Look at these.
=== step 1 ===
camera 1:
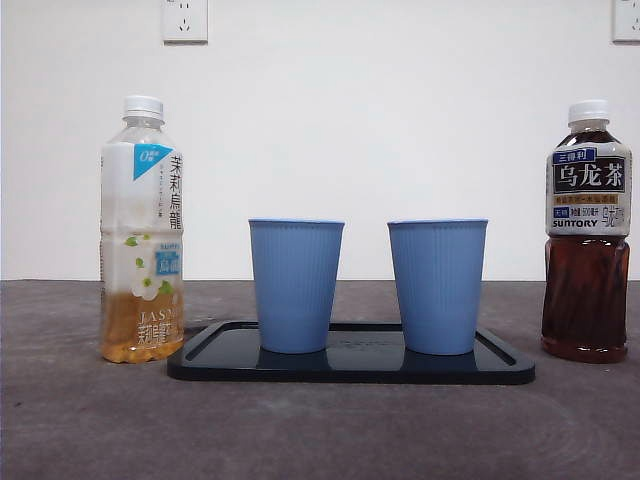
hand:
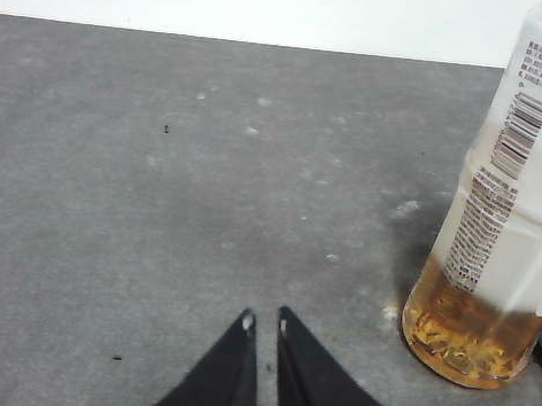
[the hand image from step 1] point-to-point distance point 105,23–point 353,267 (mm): 504
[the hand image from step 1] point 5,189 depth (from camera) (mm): 349
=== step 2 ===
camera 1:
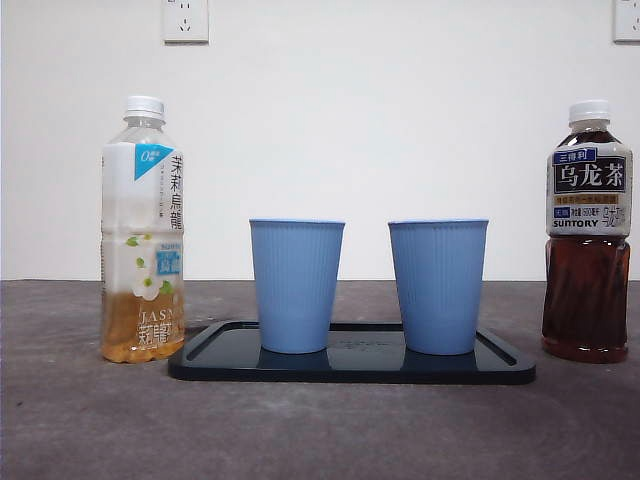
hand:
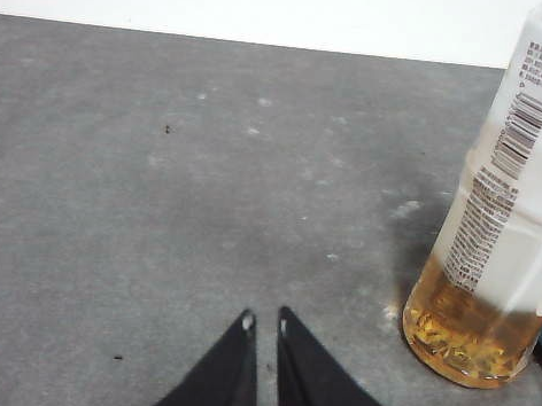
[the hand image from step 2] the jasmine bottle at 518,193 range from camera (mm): 195
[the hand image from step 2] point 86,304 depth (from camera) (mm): 276
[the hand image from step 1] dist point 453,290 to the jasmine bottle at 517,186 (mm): 60
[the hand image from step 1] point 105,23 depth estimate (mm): 664
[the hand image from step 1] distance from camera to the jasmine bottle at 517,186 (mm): 194
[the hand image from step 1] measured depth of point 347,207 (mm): 389
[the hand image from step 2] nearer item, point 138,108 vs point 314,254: point 314,254
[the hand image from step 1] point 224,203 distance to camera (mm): 370
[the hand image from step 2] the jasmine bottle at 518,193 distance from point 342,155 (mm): 268
